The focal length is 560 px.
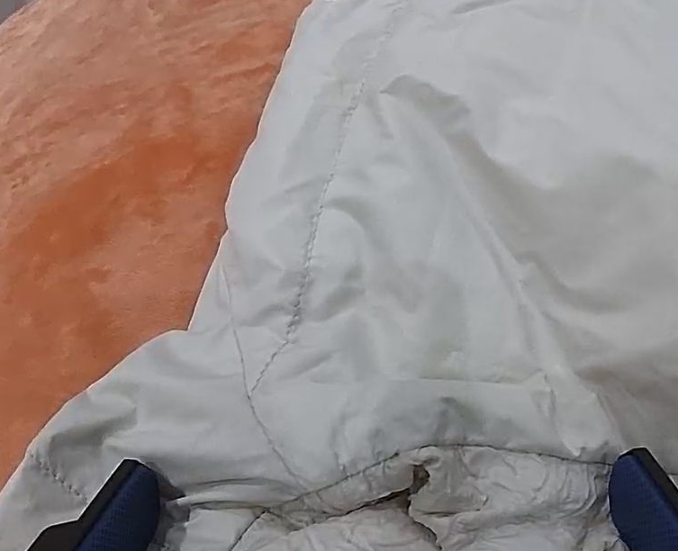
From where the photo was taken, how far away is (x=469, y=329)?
0.357ft

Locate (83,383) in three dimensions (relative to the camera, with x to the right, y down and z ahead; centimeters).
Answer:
(-6.8, 2.7, 13.5)

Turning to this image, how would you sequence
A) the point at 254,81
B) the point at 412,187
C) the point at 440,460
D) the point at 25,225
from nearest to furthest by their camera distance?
1. the point at 440,460
2. the point at 412,187
3. the point at 25,225
4. the point at 254,81

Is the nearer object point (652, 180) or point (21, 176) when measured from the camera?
point (652, 180)

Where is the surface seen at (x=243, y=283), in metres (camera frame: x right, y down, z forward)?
(-0.022, 0.002, 0.128)

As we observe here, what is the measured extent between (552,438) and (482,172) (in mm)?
58

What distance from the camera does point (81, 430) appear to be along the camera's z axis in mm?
112

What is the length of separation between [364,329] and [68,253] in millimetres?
111

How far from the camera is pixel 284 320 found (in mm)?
119

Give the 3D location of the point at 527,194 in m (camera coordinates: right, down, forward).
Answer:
(0.039, -0.017, 0.111)

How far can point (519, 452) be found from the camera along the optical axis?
0.098m

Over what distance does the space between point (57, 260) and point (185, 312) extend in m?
0.059

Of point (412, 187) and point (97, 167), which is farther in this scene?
point (97, 167)

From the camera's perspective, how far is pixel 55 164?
0.207 meters

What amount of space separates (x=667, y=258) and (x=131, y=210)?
0.516 feet

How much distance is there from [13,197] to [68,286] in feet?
0.234

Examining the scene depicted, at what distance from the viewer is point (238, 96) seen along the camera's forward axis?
21.4cm

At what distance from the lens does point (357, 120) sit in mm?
138

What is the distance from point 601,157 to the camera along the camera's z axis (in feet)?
0.346

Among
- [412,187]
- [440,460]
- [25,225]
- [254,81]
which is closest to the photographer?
[440,460]

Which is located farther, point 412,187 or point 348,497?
point 412,187

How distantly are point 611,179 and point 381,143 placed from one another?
5.5 centimetres

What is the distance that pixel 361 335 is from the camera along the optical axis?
4.48 inches
